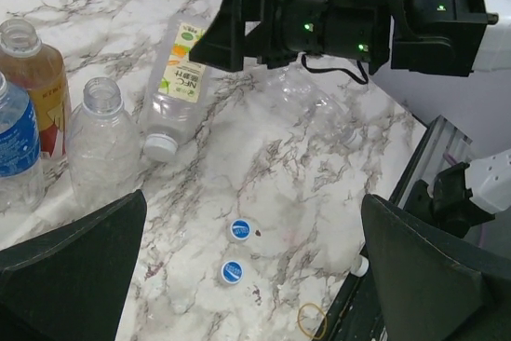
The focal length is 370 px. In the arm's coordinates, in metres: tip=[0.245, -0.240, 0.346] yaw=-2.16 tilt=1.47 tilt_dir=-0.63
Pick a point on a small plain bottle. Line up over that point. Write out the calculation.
Small plain bottle: pixel (103, 133)
Going straight down, the gripper lands at: (152, 327)
Gap right in the image: about -0.083 m
Gap up in the image: about 0.121 m
Image right, in the arm's axes = (cos(yaw), sin(yaw)) = (cos(-2.16), sin(-2.16)) = (-0.556, -0.831)
Image up, in the arm's axes = (-sin(yaw), cos(yaw)) = (0.831, -0.556)
Move = gap right * image right + gap up * image up = -0.083 * (-0.556, -0.831) + 0.121 * (0.831, -0.556) = (0.147, 0.002) m
Target = tip + move = (0.245, -0.240) + (0.147, 0.002) = (0.392, -0.238) m
Length of the move = sqrt(0.147^2 + 0.002^2) = 0.147 m
Lined up already (within 0.02 m)? 0.147 >= 0.02, so no
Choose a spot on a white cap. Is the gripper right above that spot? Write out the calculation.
White cap: pixel (159, 146)
Going straight down, the gripper lands at: (152, 327)
Gap right in the image: about -0.033 m
Gap up in the image: about 0.198 m
Image right, in the arm's axes = (cos(yaw), sin(yaw)) = (cos(-2.16), sin(-2.16)) = (-0.556, -0.831)
Image up, in the arm's axes = (-sin(yaw), cos(yaw)) = (0.831, -0.556)
Move = gap right * image right + gap up * image up = -0.033 * (-0.556, -0.831) + 0.198 * (0.831, -0.556) = (0.183, -0.083) m
Target = tip + move = (0.245, -0.240) + (0.183, -0.083) = (0.428, -0.323) m
Length of the move = sqrt(0.183^2 + (-0.083)^2) = 0.201 m
Lined up (within 0.02 m)? 0.201 >= 0.02, so no
